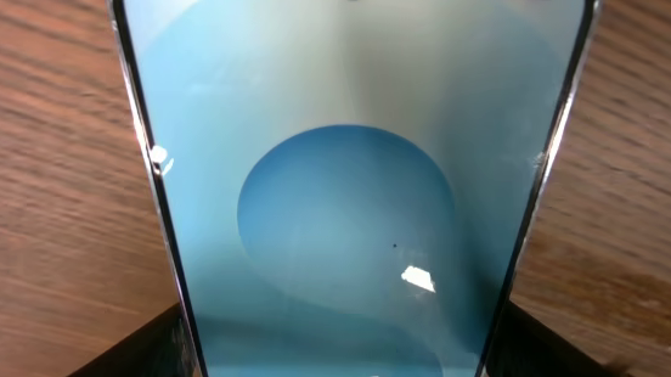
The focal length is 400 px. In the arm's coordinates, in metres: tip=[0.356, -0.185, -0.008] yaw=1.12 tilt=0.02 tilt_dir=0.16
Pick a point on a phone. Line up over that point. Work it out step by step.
Phone: pixel (353, 90)
Going straight down, the gripper lands at: (334, 323)
Offset right in the picture ≈ 0.003 m
Offset up in the picture ≈ 0.057 m
Picture right, in the arm's axes = (cos(yaw), sin(yaw)) = (cos(1.12), sin(1.12)) = (0.436, 0.900)
Picture up, in the arm's axes = (-sin(yaw), cos(yaw)) = (-0.900, 0.436)
Move = offset right × picture right + offset up × picture up = 0.003 × (0.436, 0.900) + 0.057 × (-0.900, 0.436) = (-0.050, 0.028) m
Goal = tip + move = (0.356, -0.185) + (-0.050, 0.028) = (0.306, -0.157) m
Length of the move = √((-0.050)² + 0.028²) = 0.057 m
Lined up before the move (within 0.02 m)? 0.057 ≥ 0.02, so no
